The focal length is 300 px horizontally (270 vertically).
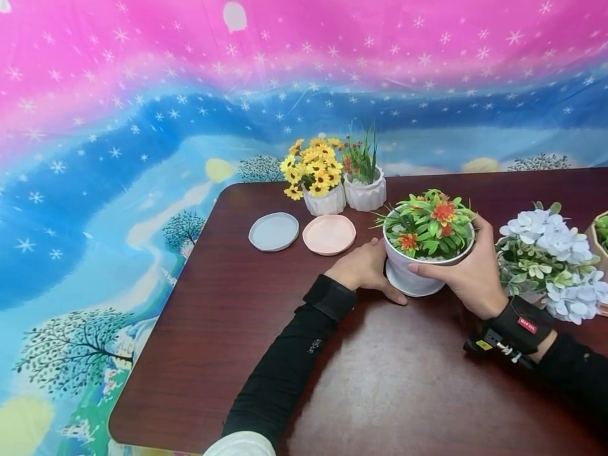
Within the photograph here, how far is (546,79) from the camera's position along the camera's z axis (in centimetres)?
45.3

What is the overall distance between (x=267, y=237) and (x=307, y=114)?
0.952 ft

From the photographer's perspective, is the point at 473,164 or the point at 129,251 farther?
the point at 473,164

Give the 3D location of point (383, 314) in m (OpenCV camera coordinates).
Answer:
(0.133, 0.159, 0.483)

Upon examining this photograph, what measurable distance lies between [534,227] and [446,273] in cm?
12.2

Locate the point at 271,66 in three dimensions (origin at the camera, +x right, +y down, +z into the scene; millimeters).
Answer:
(-55, -315, 531)

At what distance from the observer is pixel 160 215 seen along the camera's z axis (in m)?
0.619

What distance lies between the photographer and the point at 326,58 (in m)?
0.508

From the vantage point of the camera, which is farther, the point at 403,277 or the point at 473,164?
the point at 473,164

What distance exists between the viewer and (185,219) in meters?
0.680

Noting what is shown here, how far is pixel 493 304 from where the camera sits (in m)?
0.337

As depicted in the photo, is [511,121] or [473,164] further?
[473,164]

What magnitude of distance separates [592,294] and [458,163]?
41.6 centimetres

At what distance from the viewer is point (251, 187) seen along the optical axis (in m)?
0.800

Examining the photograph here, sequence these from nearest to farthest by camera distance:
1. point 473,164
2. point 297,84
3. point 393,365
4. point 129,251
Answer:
point 393,365
point 129,251
point 297,84
point 473,164

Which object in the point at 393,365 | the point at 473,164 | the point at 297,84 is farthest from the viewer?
the point at 473,164

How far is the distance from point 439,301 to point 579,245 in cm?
21.6

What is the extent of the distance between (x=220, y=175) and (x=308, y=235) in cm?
29.4

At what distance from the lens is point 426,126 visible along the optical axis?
588 mm

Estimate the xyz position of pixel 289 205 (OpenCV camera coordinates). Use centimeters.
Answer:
(-3.5, -6.4, 76.1)

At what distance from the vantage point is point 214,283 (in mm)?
603

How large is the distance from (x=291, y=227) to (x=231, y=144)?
0.821 ft

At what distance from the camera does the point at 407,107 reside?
53.7 centimetres
